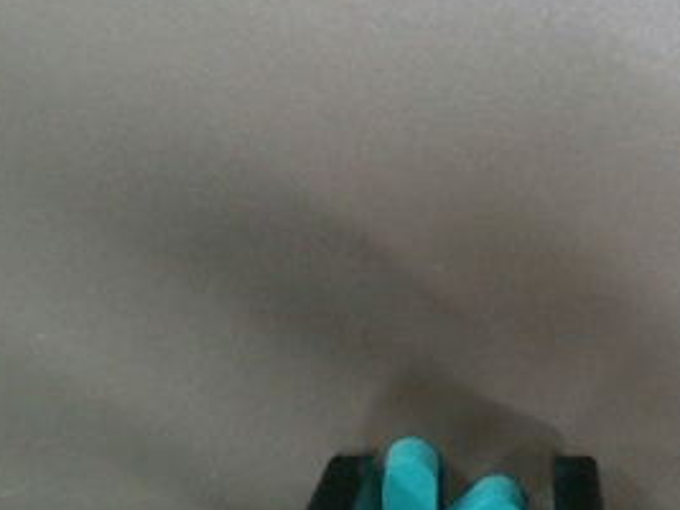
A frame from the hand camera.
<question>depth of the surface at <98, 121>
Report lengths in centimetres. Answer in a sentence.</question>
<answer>From the viewpoint of this photo, the surface at <98, 121> is 15.9 centimetres away.</answer>
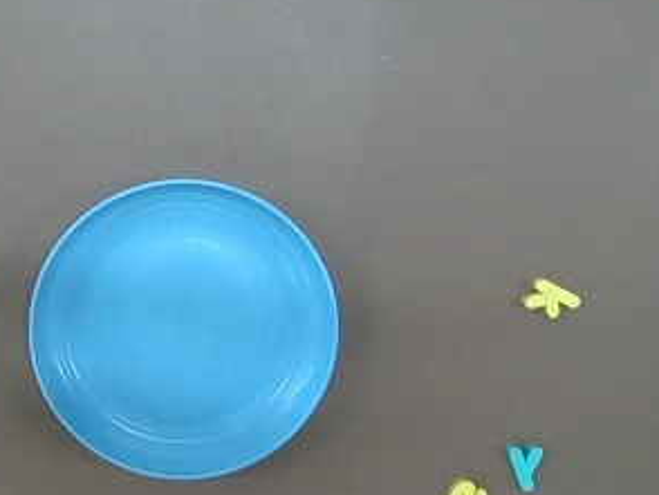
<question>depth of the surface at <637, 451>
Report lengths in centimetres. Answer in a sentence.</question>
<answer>From the viewpoint of this photo, the surface at <637, 451> is 64.3 centimetres away.</answer>
